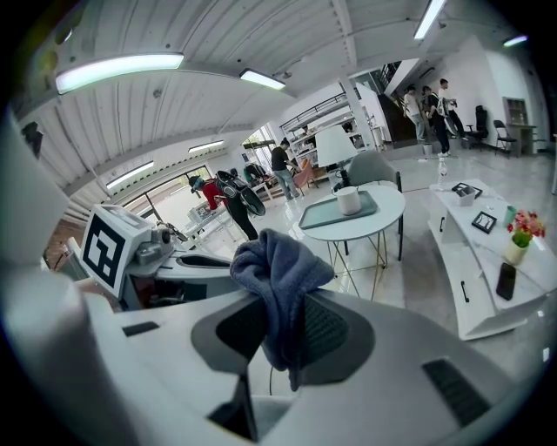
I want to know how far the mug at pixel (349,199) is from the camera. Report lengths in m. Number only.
0.454
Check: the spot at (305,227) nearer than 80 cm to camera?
yes
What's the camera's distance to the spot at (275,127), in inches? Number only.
168.8
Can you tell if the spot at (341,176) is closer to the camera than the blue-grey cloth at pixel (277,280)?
no
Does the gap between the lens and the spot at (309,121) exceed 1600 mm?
yes
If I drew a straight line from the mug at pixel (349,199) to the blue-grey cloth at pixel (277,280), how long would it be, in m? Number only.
0.459
